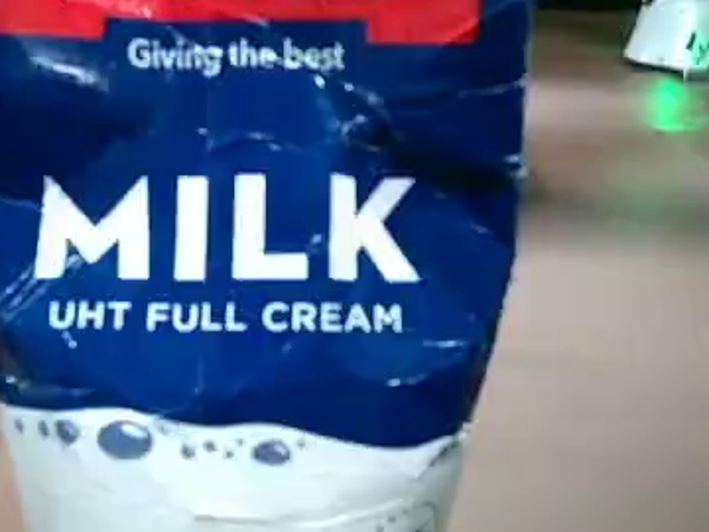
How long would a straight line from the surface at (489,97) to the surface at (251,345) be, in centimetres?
The distance is about 3.4 cm.
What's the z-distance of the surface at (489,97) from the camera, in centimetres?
I'd estimate 7.5 cm.
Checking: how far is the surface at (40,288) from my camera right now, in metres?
It's about 0.075 m away.
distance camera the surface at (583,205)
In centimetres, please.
The depth is 68.5 cm.
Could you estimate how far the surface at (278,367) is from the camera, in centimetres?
It's roughly 7.6 cm from the lens.
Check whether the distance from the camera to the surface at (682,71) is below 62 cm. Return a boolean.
false
